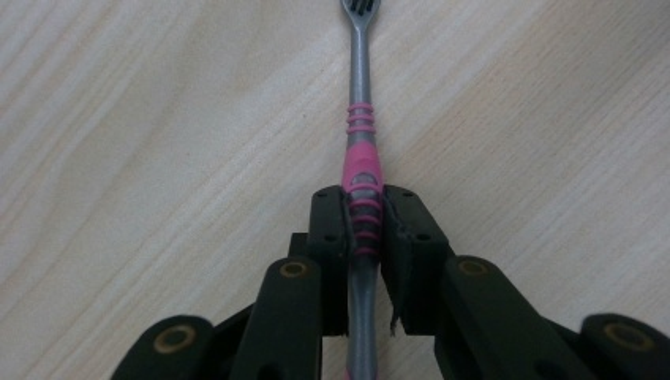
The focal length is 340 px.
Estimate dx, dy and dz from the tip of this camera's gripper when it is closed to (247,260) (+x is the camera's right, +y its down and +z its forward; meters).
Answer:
(-0.040, 0.017, 0.004)

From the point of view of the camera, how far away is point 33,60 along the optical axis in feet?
0.388

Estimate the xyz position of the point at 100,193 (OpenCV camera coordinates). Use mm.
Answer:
(-83, 1, 120)

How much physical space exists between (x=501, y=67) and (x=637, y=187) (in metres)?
0.058

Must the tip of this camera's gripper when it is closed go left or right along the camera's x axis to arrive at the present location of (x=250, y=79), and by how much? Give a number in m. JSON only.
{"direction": "left", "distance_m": 0.038}

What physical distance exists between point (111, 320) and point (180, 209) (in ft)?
0.160

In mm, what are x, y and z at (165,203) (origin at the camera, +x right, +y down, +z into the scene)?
(-59, 5, 119)

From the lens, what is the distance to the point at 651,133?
0.350 ft

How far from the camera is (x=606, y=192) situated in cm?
10.9

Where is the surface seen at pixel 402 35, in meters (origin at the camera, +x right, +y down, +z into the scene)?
(0.022, -0.050, 0.110)

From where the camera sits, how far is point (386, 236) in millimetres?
86

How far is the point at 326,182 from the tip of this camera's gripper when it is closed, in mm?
16

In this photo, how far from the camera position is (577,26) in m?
0.106

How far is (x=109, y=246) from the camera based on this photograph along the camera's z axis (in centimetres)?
12.1

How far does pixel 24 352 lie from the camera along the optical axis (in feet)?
0.411

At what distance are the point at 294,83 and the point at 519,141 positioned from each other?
0.075m

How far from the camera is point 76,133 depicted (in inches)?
4.69

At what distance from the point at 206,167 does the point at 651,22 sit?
0.148 meters

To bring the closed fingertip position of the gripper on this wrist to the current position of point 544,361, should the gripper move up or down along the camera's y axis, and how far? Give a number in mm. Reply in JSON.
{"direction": "down", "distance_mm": 16}

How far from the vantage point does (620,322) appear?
0.056 meters

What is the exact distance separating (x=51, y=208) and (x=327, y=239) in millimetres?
110

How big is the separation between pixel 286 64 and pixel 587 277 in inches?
4.74
